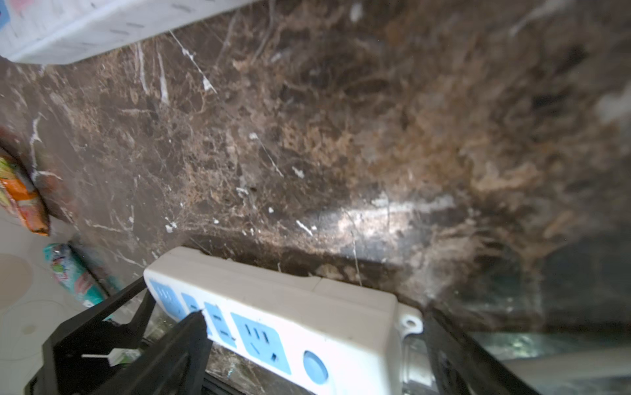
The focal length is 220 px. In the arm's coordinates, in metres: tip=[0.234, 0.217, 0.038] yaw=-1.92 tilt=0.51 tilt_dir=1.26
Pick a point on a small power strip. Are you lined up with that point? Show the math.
Small power strip: pixel (323, 331)
Spot straight below the gripper: (316, 315)
Gap right in the picture ≈ 0.006 m
Gap up in the picture ≈ -0.001 m
Picture right, in the arm's axes = (cos(yaw), sin(yaw)) = (cos(-1.92), sin(-1.92)) = (-0.342, -0.940)
Picture up, in the arm's axes = (-sin(yaw), cos(yaw)) = (0.940, -0.342)
Move = gap right · picture right + gap up · picture up = 0.006 · (-0.342, -0.940) + (-0.001) · (0.940, -0.342) = (-0.003, -0.005) m
New position = tip + move = (0.234, 0.217) + (-0.003, -0.005) = (0.231, 0.212) m
Length of the move = √((-0.003)² + (-0.005)²) = 0.006 m
Lined up (within 0.02 m)? 0.006 < 0.02, so yes
